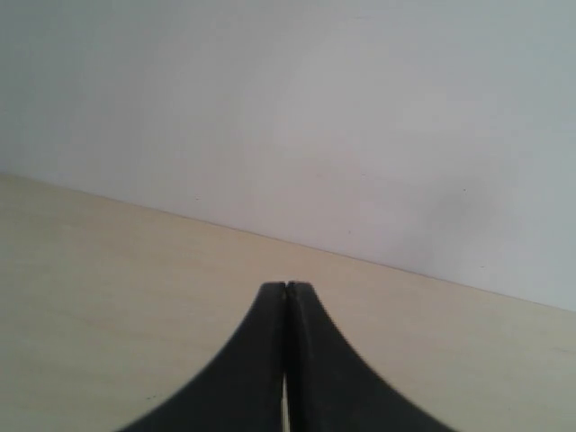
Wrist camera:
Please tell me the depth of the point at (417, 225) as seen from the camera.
approx. 73.6 cm

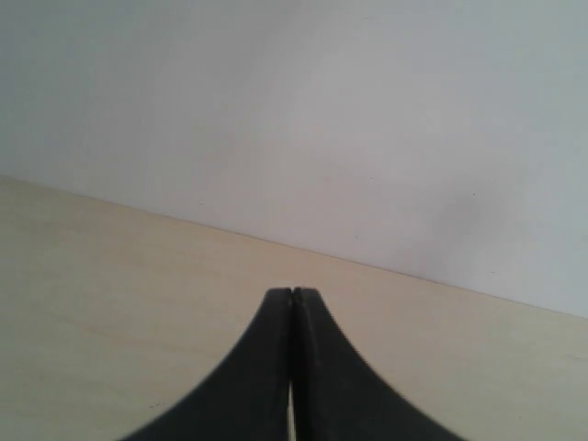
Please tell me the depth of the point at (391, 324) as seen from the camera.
approx. 59.8 cm

